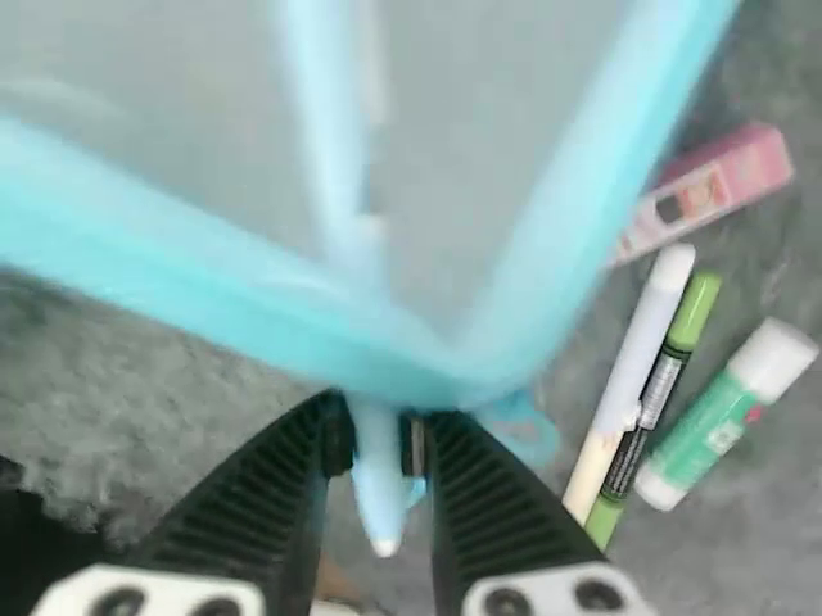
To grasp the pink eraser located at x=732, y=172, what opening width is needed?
~0.021 m.
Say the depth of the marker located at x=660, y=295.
~0.199 m.
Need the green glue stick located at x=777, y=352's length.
~0.085 m.
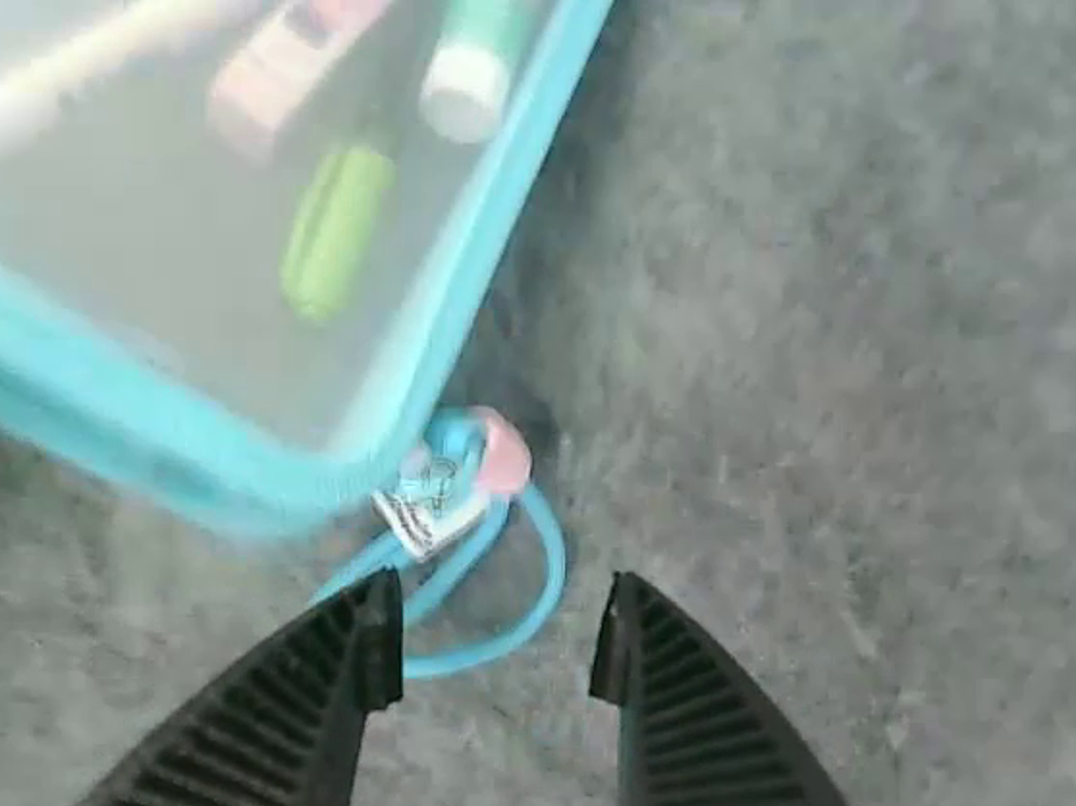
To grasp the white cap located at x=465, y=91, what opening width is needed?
~0.021 m.
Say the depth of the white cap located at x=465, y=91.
~0.204 m.
